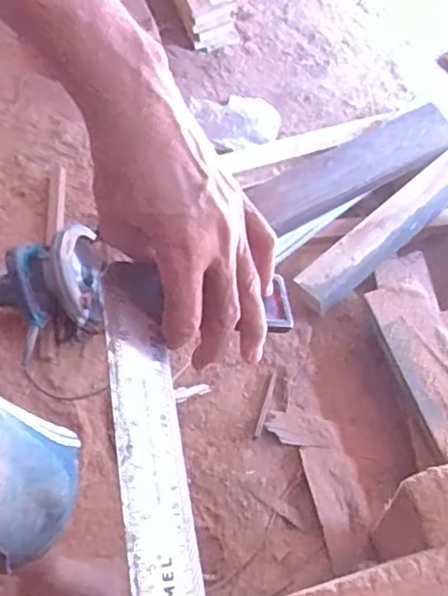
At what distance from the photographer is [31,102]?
5.136 ft

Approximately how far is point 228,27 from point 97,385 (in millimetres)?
930

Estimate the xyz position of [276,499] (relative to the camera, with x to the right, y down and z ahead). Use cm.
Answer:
(9.2, 35.2, 108.0)

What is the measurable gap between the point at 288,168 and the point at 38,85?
2.243 ft

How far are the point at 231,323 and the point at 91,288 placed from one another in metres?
0.91

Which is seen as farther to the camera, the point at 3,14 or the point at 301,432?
the point at 301,432

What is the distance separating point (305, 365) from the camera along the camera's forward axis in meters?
1.18

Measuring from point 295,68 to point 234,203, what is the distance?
1.25 meters

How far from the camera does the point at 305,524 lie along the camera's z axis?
3.425 ft

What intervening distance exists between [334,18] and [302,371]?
34.35 inches

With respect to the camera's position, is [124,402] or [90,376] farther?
[90,376]

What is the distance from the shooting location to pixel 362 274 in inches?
46.08

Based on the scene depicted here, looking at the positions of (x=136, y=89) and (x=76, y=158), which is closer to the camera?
(x=136, y=89)

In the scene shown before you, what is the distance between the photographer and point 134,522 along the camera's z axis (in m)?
0.31

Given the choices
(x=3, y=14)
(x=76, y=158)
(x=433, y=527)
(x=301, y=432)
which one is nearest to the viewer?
(x=3, y=14)

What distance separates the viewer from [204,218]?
34.1 centimetres

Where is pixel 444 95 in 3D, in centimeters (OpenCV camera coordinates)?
(49.2, -45.3, 139.6)

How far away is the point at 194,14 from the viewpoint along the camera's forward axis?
148.4 cm

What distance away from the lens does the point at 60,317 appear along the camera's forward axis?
123.1 cm

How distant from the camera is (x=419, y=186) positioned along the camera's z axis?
3.935ft

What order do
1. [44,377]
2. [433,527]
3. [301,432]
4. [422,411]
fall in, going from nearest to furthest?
[433,527] < [422,411] < [301,432] < [44,377]

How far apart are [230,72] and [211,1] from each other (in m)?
0.16

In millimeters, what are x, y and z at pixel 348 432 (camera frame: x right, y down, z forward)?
(228, 246, 1129)
